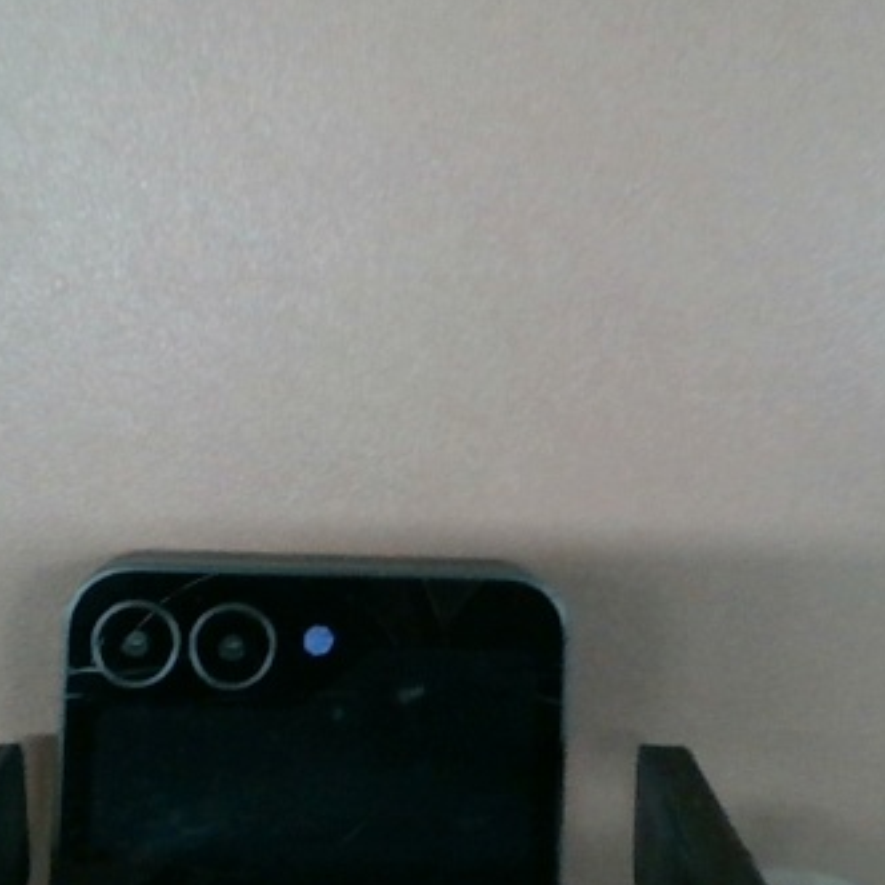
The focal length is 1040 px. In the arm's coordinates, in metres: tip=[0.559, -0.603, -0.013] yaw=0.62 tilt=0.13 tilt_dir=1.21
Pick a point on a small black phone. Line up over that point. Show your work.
Small black phone: at (313, 822)
Going straight down, the gripper lands at: (332, 769)
Gap right in the picture ≈ -0.004 m
Gap up in the picture ≈ 0.002 m
Picture right, in the arm's axes = (cos(yaw), sin(yaw)) = (cos(0.62), sin(0.62)) = (0.814, 0.581)
Picture up, in the arm's axes = (-sin(yaw), cos(yaw)) = (-0.581, 0.814)
Move = gap right × picture right + gap up × picture up = -0.004 × (0.814, 0.581) + 0.002 × (-0.581, 0.814) = (-0.004, -0.001) m
Goal = tip + move = (0.559, -0.603) + (-0.004, -0.001) = (0.555, -0.604) m
Distance to move = √((-0.004)² + (-0.001)²) = 0.004 m
Already lined up (within 0.02 m)? 0.004 < 0.02, so yes
